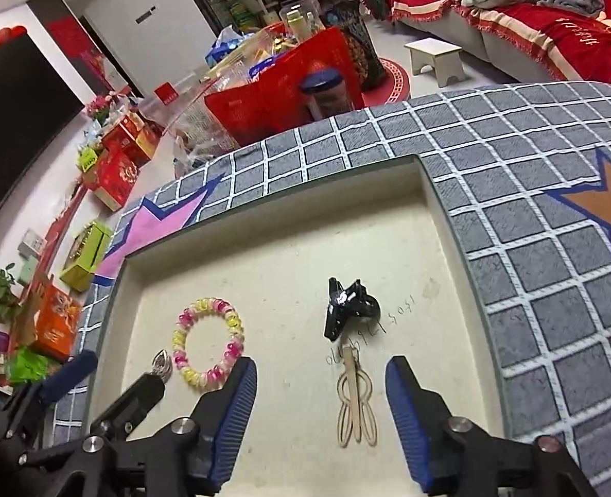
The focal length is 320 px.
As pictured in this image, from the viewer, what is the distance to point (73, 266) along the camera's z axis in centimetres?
141.0

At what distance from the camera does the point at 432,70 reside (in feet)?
4.341

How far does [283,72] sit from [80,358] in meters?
0.624

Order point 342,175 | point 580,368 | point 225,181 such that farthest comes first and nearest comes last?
point 225,181, point 342,175, point 580,368

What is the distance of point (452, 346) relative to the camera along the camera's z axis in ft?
0.512

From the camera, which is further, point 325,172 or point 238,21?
point 238,21

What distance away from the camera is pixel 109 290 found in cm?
34.0

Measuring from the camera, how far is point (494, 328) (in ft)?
0.504

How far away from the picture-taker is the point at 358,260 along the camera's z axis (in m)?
0.216

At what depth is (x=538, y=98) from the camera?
0.254 m

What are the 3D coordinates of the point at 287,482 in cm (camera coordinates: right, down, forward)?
(-1.1, 12.9, 14.2)

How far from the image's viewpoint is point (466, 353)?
0.494 feet

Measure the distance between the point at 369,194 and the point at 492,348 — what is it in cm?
14.6

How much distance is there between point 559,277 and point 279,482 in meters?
0.212

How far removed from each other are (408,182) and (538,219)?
3.99 inches

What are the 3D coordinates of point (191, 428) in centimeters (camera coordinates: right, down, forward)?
(-3.1, 4.6, 6.9)

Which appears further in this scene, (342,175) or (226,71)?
(226,71)

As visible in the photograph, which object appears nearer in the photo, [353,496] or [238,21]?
[353,496]

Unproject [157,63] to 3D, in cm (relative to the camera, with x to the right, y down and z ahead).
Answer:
(-216.4, -278.4, 371.3)

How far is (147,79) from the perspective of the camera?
3.829 metres

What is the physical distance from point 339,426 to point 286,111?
624 millimetres

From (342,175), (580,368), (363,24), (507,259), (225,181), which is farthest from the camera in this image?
(363,24)

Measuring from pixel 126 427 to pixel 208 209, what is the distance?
258 mm
